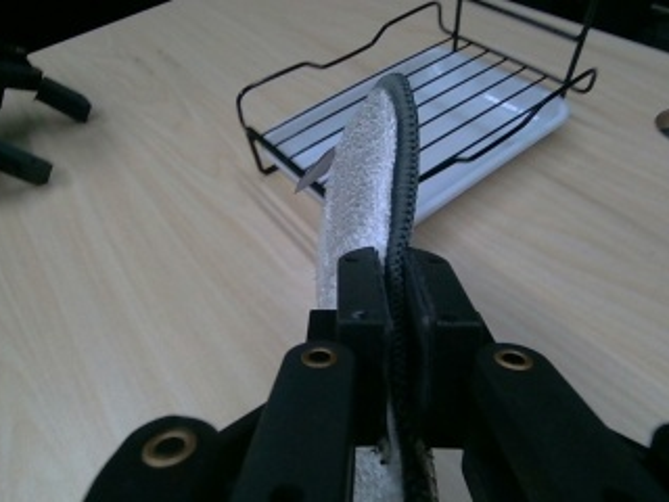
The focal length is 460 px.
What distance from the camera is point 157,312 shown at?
26.9 cm

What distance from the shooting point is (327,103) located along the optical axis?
1.104 feet

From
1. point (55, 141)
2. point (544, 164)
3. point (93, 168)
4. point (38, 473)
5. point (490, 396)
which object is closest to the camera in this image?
point (490, 396)

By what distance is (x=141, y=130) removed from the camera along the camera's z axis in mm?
389

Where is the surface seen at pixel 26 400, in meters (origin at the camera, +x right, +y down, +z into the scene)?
(-0.164, 0.079, 0.243)

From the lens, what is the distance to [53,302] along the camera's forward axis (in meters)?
0.28

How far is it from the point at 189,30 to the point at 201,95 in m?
0.14

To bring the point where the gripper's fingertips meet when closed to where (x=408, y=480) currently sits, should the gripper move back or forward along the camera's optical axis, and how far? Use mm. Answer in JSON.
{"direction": "back", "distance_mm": 31}

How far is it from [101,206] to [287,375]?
319 millimetres

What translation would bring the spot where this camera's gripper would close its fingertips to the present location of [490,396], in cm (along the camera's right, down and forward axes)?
(1.0, 1.4, -4.9)

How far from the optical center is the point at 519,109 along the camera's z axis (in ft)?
1.02

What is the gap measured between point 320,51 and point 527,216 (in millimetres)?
270

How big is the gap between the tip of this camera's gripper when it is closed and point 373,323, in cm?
3.8

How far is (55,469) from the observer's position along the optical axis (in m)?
0.22

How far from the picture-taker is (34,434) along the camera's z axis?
23.1cm

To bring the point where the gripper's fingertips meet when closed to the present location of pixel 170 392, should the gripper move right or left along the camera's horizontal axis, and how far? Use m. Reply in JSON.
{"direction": "left", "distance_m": 0.096}

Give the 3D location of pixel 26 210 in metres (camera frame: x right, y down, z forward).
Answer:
(-0.231, -0.031, 0.343)

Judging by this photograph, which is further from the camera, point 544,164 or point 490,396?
point 544,164

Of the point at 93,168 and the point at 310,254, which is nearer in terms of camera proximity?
the point at 310,254

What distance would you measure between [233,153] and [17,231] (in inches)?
6.42

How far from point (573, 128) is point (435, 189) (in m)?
0.14

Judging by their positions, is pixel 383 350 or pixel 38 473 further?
pixel 38 473

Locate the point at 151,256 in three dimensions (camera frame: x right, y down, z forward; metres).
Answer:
(-0.118, 0.003, 0.297)

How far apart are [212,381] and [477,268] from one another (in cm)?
15.8

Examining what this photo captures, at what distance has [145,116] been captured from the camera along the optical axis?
0.40 metres

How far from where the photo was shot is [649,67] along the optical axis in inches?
14.31

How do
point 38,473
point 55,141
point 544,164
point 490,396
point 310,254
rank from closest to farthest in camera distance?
point 490,396 → point 38,473 → point 310,254 → point 544,164 → point 55,141
